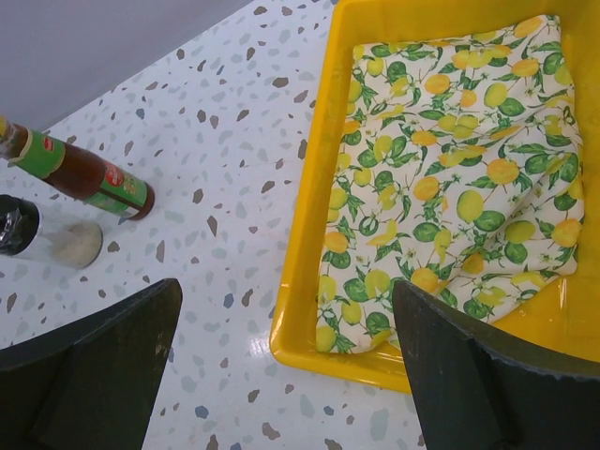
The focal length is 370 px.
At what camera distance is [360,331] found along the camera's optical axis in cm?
31.1

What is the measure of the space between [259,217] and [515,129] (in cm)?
26.2

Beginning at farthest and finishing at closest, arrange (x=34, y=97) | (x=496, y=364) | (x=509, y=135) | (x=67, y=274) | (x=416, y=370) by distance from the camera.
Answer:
(x=34, y=97) > (x=67, y=274) > (x=509, y=135) > (x=416, y=370) > (x=496, y=364)

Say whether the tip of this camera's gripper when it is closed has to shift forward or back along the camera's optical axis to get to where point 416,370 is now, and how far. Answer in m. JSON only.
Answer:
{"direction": "back", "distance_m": 0.030}

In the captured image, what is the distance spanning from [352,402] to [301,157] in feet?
0.84

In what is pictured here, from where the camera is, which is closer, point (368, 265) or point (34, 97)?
point (368, 265)

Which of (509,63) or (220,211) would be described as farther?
(220,211)

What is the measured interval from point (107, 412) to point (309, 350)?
0.24 m

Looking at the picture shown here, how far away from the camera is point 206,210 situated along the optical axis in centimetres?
43.3

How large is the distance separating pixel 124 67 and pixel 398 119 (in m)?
0.43

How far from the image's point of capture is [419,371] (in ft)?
0.38

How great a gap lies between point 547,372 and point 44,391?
91mm

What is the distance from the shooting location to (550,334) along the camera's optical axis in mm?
298

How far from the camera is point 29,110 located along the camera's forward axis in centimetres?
56.1

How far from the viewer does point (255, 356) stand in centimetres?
36.9

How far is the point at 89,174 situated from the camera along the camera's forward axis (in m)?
0.37

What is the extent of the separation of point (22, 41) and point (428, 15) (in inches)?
20.08

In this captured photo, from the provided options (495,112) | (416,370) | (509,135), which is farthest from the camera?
(495,112)

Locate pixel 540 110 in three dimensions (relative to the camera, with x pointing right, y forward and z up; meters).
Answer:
(0.201, 0.311, 0.101)

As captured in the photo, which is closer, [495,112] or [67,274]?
[495,112]

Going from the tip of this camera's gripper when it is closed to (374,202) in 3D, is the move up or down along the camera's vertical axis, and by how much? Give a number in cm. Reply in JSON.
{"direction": "up", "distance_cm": 4.9}

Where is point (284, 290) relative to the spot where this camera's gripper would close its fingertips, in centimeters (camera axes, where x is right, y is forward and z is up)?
(-1.0, 16.4, -2.9)

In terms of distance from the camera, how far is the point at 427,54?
37.0cm

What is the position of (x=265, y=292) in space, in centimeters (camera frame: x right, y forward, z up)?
(-4.2, 38.5, -6.8)

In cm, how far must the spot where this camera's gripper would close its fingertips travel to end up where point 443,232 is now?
18.6

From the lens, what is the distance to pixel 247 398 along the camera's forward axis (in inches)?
14.18

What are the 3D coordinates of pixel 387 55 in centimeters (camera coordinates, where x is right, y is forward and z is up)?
(8.6, 38.4, 18.2)
